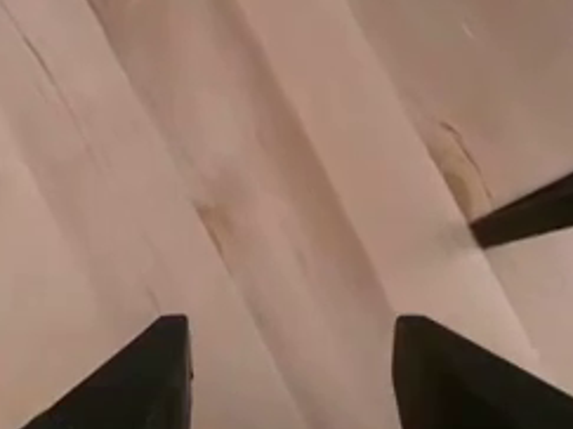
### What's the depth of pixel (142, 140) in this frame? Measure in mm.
approximately 277 mm

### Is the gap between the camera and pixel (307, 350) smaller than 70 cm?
yes

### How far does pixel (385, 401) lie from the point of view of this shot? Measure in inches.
approximately 11.1 in

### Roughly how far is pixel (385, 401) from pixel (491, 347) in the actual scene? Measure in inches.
approximately 1.8 in

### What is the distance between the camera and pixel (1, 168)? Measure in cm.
approximately 26.4 cm

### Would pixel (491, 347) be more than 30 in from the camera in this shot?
no

